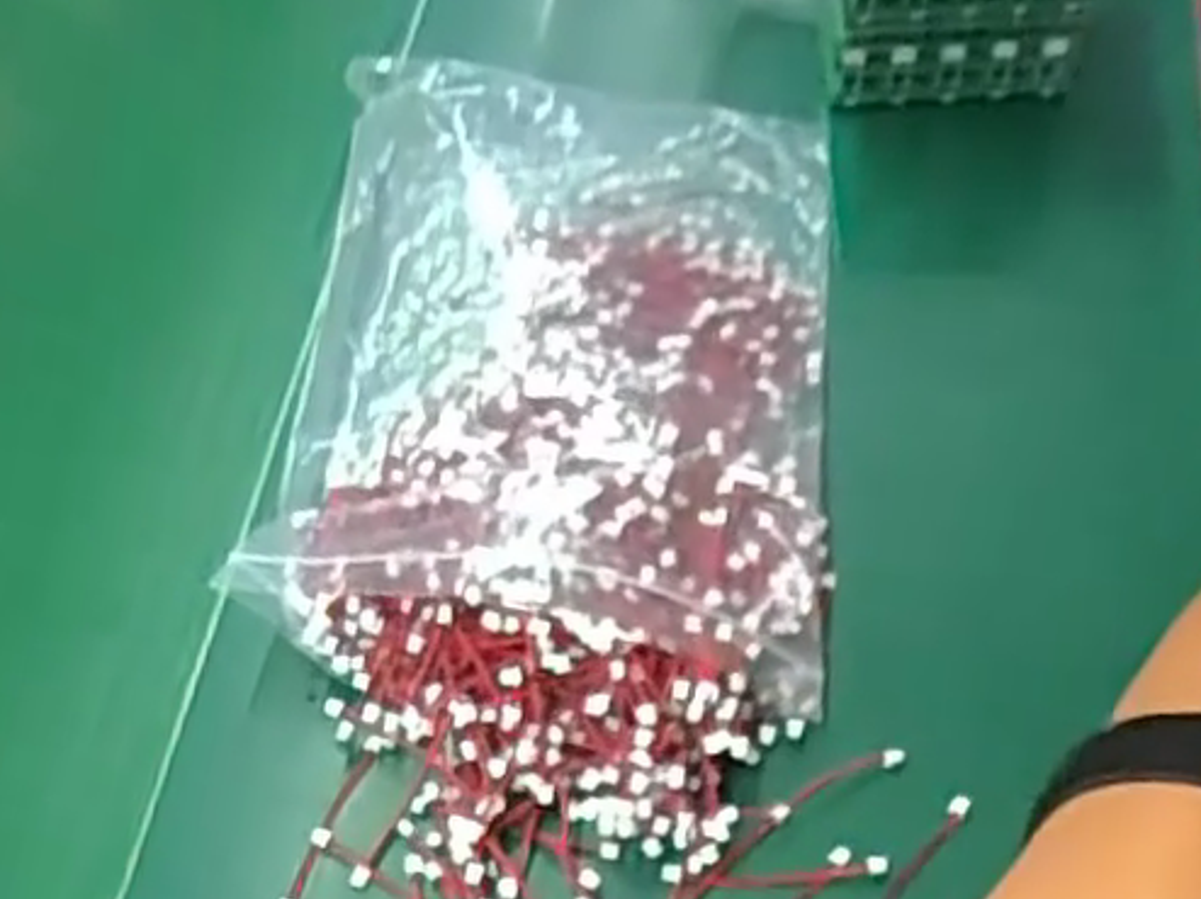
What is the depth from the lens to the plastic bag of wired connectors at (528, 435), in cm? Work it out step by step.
Opposite edges: (371, 71), (811, 717)
Physical span across the view ≈ 24.0 cm
Span in the image = √((811 − 371)² + (717 − 71)²) = 782 px
Focal length ≈ 1590 px
Distance = focal length × physical span ÷ span in the image = 1590 × 24.0 ÷ 782 = 48.8 cm
